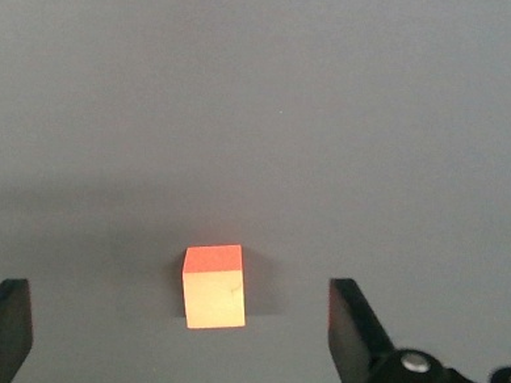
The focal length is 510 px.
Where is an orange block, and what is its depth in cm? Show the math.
Location: (213, 272)
Edge pixels: (211, 247), (215, 327)
Apparent span = sqrt((215 - 211)**2 + (327 - 247)**2) = 80 px
Physical span ~ 8.1 cm
Depth = focal length * physical span / apparent span = 510 * 8.1 / 80 = 51.6 cm
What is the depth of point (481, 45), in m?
0.509
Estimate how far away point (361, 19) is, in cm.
51.2
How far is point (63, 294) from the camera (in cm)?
58.8
